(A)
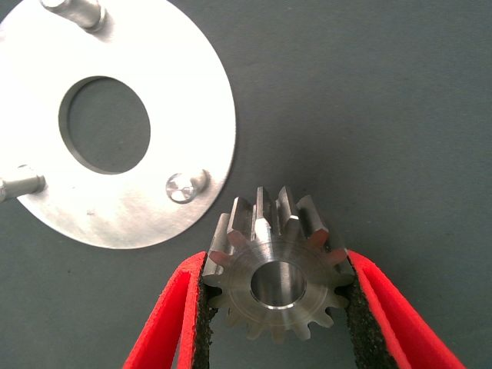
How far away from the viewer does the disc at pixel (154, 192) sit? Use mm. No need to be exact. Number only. 152
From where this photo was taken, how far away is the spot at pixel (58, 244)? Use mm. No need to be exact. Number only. 168
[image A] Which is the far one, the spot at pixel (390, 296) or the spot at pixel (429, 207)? spot at pixel (429, 207)
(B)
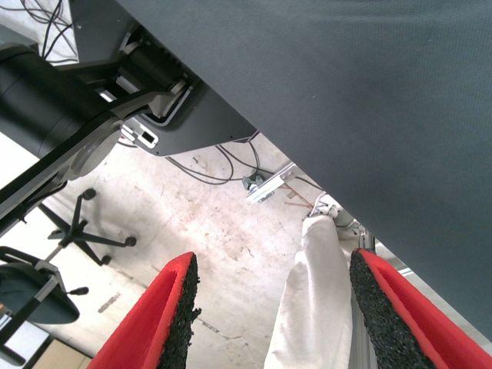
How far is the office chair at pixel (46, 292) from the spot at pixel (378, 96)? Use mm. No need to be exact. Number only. 1869
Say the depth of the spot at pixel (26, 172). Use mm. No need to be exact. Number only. 344
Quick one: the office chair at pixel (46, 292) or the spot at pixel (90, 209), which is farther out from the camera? spot at pixel (90, 209)
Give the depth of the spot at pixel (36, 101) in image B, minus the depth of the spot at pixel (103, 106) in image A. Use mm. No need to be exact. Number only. 252
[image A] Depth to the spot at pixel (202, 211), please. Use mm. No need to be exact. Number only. 155
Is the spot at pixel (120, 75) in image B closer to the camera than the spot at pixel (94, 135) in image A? No
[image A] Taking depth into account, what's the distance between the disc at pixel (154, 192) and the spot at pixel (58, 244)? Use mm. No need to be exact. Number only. 69
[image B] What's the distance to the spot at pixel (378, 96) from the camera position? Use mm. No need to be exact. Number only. 152
